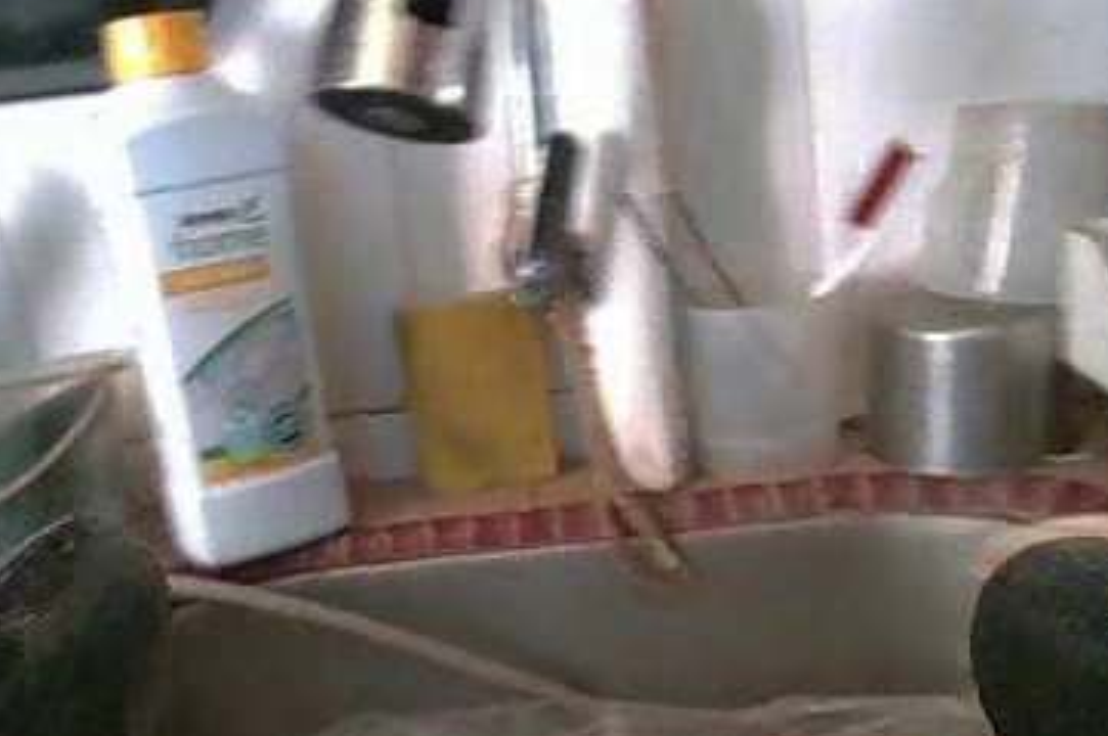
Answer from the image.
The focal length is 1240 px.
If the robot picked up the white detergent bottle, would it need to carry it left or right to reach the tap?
Right
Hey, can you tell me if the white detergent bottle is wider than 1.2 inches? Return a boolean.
True
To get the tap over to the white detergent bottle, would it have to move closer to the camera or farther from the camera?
Farther
